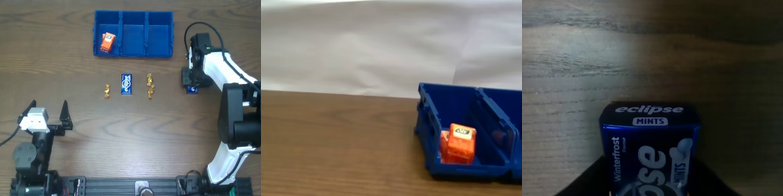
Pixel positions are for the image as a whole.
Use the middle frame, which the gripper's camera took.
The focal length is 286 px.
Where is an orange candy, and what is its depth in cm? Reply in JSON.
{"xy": [458, 144], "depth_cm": 39.1}
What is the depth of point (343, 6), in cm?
53.0
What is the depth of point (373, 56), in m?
0.576
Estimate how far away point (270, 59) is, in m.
0.588
